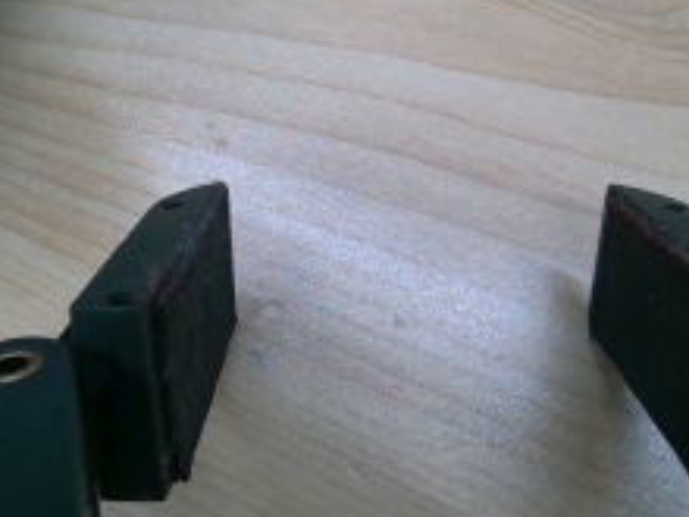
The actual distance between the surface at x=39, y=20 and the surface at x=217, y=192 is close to 7.9 centimetres.
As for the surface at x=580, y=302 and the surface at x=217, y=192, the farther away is the surface at x=580, y=302.
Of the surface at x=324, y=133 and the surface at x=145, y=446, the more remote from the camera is the surface at x=324, y=133.
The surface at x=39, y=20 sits 14.1 centimetres from the camera.
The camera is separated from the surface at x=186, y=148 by 12.7 centimetres.
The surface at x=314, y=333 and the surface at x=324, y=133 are 3.9 centimetres apart.
